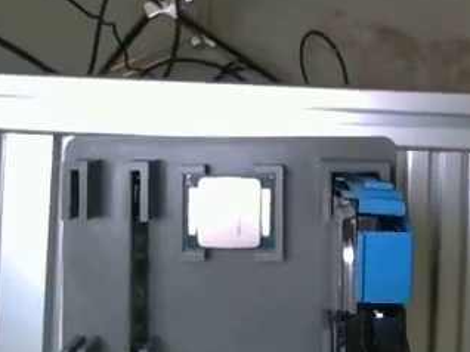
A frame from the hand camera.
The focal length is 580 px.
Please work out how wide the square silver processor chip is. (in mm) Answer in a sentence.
It's about 48 mm across.
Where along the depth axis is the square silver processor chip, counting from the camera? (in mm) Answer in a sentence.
I'd say 346 mm.
